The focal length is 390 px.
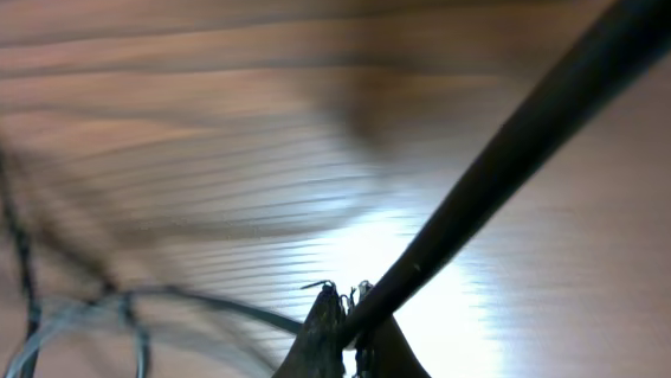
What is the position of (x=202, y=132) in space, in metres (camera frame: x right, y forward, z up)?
(-0.052, 0.151, 0.022)

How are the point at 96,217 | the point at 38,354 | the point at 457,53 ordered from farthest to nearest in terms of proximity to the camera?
the point at 38,354 > the point at 96,217 > the point at 457,53

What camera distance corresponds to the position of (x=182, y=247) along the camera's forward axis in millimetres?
170

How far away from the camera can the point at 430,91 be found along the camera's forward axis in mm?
128

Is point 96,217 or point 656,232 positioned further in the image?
point 96,217

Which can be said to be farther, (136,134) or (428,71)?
(136,134)

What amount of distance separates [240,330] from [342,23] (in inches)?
5.38

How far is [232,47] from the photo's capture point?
0.139 meters

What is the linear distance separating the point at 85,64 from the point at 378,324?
0.155 metres

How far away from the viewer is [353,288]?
0.156m

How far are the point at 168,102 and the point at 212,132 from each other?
21 mm

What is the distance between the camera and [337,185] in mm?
145

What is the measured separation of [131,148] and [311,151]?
78 mm

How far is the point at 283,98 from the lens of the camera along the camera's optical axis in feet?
0.460

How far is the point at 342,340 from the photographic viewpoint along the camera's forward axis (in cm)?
7.5

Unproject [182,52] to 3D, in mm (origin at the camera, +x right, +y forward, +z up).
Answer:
(-57, 144, 51)

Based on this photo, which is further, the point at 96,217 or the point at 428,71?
the point at 96,217

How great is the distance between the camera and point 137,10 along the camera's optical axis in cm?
14.3

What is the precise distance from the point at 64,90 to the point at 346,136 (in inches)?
4.76

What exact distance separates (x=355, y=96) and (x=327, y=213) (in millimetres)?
46

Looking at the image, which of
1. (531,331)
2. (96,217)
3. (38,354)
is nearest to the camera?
(531,331)

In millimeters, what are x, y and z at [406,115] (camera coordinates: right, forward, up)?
(25, 132, 25)

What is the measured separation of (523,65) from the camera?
12.0 centimetres
